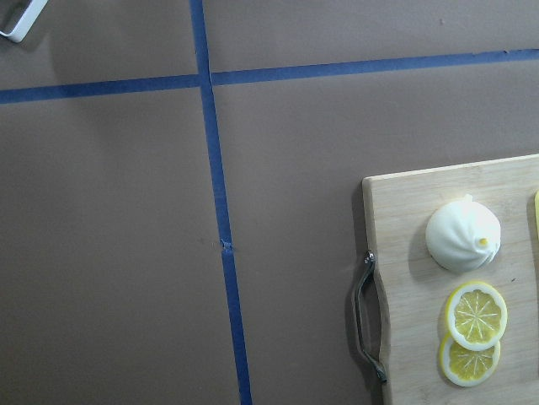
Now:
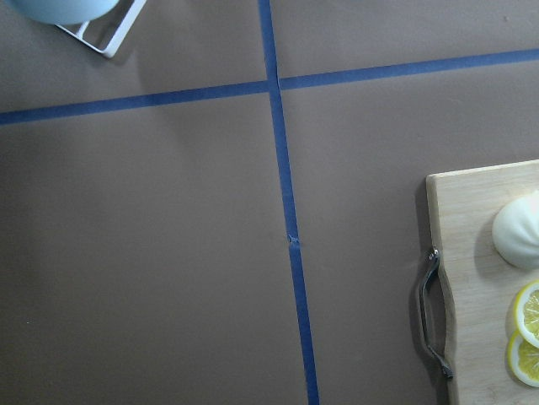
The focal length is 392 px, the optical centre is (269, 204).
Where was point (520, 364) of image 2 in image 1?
[450, 365]
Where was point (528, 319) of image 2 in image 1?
[459, 321]
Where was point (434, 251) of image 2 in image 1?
[370, 255]
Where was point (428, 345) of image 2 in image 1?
[363, 350]
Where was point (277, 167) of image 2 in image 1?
[209, 168]
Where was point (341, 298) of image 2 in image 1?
[276, 304]
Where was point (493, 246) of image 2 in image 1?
[426, 250]
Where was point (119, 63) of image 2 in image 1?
[28, 49]
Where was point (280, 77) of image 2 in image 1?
[212, 71]
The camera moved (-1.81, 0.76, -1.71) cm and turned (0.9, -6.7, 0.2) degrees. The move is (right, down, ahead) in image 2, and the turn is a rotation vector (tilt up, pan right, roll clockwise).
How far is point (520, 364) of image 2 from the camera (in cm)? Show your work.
In image 1: (450, 365)
Lens distortion: small
With the camera's turn undone = (450, 365) rotated by (-0.9, 6.7, -0.2) degrees = (511, 382)
Disparity in y = 382 - 364 = 18 px
Pixels from centre = 382 - 204 = 178 px
Depth = (focal length * move down - pixels from centre * move ahead) / disparity = (392 * 0.76 - 178 * (-1.71)) / 18 = (297.92 - (-304.38)) / 18 = 602.3 / 18 = 33.5 cm
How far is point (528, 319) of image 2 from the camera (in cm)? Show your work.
In image 1: (459, 321)
Lens distortion: small
With the camera's turn undone = (459, 321) rotated by (-0.9, 6.7, -0.2) degrees = (521, 335)
Disparity in y = 335 - 319 = 16 px
Pixels from centre = 335 - 204 = 131 px
Depth = (focal length * move down - pixels from centre * move ahead) / disparity = (392 * 0.76 - 131 * (-1.71)) / 16 = (297.92 - (-224.01)) / 16 = 521.93 / 16 = 32.6 cm
